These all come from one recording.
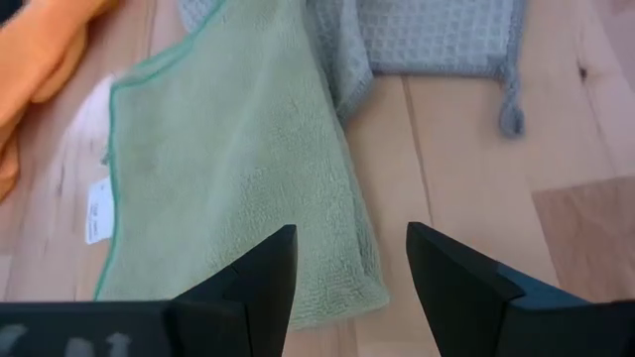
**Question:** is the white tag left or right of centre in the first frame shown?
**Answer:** Left.

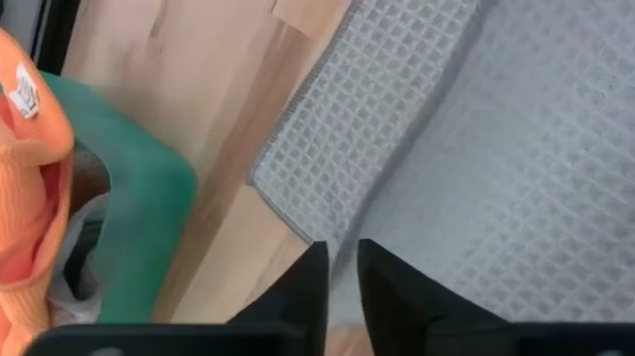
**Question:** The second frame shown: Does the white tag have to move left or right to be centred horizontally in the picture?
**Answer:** Right.

